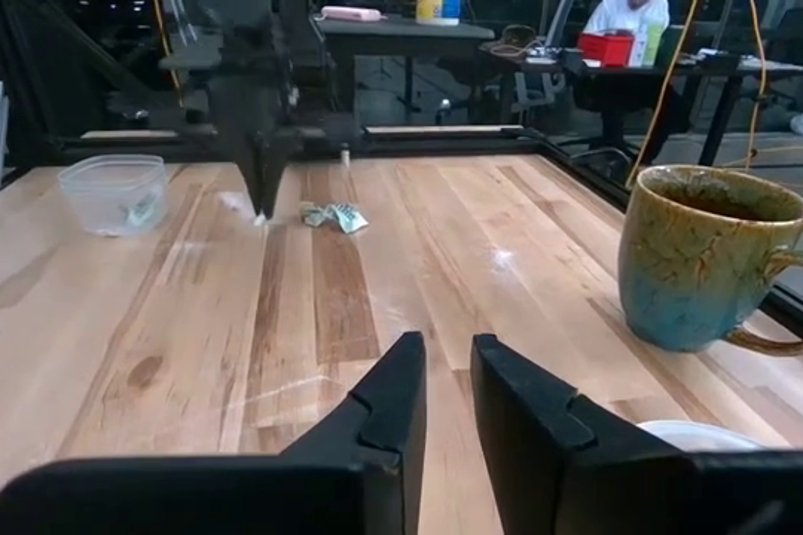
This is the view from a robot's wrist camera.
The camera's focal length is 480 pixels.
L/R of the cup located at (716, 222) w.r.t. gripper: Right
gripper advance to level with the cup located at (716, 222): 17 centimetres
